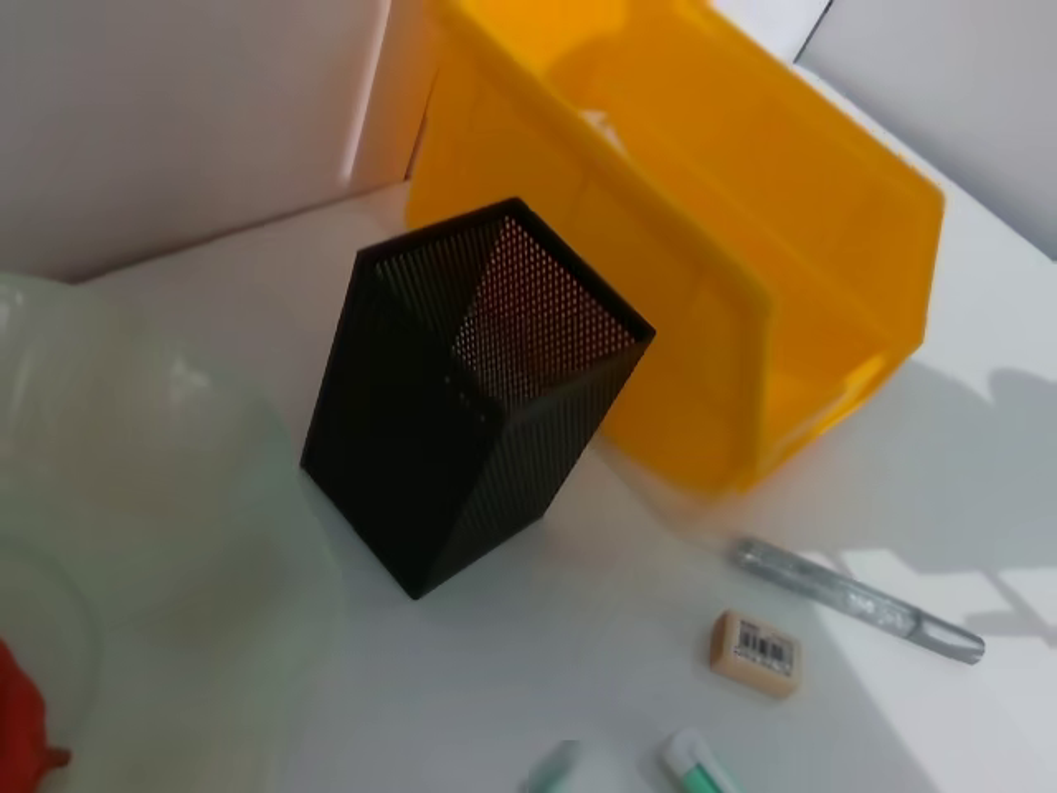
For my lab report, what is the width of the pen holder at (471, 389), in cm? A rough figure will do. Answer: around 13 centimeters
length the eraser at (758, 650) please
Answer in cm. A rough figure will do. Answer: around 4 centimeters
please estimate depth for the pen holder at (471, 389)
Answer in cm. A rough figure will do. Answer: around 29 centimeters
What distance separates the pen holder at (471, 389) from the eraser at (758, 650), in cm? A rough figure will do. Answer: around 17 centimeters
